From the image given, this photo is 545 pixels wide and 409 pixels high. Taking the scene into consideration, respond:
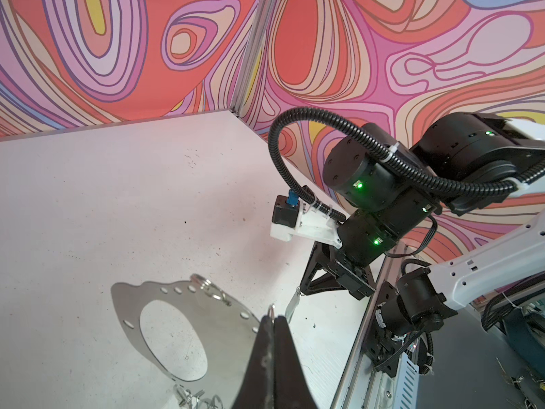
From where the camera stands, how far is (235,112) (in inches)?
36.42

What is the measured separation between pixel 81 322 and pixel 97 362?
0.055 m

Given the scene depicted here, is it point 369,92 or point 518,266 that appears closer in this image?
point 518,266

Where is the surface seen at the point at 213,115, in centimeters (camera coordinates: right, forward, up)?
(-20.5, 79.1, 29.0)

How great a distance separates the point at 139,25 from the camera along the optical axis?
514 millimetres

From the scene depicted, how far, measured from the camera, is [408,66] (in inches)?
22.35

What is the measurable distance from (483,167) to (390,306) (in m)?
0.356

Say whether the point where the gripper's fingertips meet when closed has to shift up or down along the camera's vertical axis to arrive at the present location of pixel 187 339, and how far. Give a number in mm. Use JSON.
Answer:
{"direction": "down", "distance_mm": 137}

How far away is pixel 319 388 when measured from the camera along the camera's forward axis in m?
0.368

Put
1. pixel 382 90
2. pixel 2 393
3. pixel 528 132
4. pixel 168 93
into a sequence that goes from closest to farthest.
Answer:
pixel 528 132 → pixel 2 393 → pixel 382 90 → pixel 168 93

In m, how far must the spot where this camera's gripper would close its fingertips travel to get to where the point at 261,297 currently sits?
0.351

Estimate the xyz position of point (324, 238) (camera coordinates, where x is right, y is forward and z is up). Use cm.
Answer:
(6.4, 28.2, -3.9)

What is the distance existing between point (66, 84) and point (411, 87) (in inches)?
31.42

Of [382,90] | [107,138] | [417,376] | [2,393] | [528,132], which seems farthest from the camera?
[382,90]

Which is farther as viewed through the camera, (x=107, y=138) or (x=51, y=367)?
(x=107, y=138)

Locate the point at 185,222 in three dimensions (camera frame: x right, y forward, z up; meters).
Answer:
(-0.178, 0.468, -0.034)

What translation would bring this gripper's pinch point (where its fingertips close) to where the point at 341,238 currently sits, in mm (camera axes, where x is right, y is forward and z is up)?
(87, 193, 10)

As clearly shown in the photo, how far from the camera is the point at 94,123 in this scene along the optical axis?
1.850 feet

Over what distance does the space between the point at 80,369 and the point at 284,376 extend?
345mm

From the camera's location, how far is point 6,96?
0.424m

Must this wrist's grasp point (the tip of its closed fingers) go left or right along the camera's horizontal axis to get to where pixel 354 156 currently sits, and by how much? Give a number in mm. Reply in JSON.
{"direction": "right", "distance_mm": 80}

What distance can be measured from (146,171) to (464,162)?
1.815ft

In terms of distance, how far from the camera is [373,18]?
0.576m

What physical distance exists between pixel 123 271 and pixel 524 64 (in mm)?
841

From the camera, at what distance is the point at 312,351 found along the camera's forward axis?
0.402 meters

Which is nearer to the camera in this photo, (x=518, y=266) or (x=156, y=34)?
(x=518, y=266)

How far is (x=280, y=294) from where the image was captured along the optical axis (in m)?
0.446
